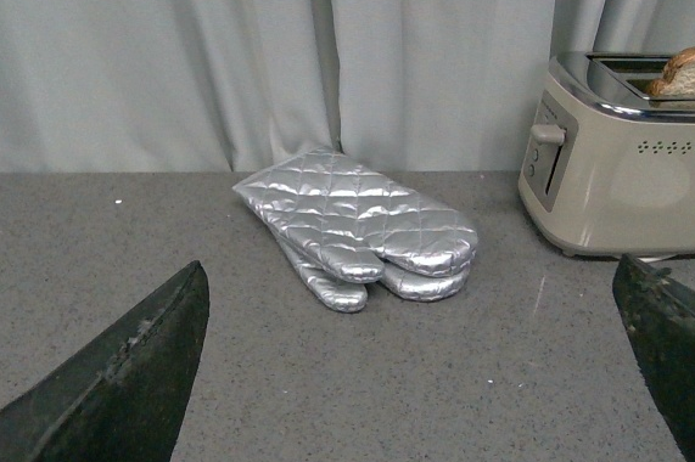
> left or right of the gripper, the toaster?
right
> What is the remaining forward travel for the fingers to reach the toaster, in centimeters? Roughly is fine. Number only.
33
